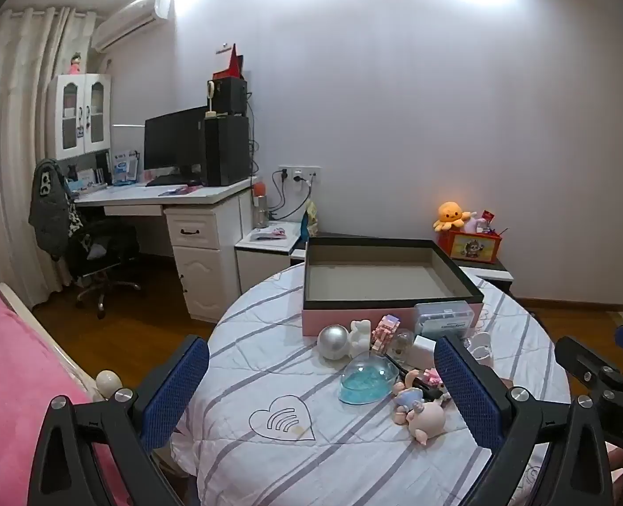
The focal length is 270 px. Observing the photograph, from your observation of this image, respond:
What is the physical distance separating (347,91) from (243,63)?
0.669m

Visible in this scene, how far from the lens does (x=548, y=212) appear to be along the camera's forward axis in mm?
1243

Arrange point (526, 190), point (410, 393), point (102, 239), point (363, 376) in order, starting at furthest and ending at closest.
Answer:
1. point (102, 239)
2. point (526, 190)
3. point (363, 376)
4. point (410, 393)

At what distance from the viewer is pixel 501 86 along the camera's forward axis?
3.441ft

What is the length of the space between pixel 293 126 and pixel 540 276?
1.925 metres

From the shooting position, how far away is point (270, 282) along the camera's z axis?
511mm

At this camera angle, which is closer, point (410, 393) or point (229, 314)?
point (410, 393)

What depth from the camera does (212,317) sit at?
142.7 centimetres

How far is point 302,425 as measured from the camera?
238mm

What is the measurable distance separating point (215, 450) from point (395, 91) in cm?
158.8

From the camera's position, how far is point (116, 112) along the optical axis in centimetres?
161.7

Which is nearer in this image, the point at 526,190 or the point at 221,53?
the point at 221,53

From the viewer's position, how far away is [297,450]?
8.30 inches

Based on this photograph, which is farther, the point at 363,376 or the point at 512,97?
the point at 512,97

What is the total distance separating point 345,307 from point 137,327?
1.508 meters

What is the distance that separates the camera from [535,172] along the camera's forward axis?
1184 millimetres

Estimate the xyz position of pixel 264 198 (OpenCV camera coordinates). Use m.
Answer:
(-0.271, -0.319, 1.548)

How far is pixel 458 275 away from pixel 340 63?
135.2 cm

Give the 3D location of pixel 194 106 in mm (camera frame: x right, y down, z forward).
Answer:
(-778, -974, 1495)

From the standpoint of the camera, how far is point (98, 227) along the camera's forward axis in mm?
1344

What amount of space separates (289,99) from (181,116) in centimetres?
67.2

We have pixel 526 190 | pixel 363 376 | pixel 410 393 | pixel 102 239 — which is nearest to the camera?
pixel 410 393

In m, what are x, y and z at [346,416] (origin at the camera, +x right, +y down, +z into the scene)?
(0.036, 0.173, 0.250)
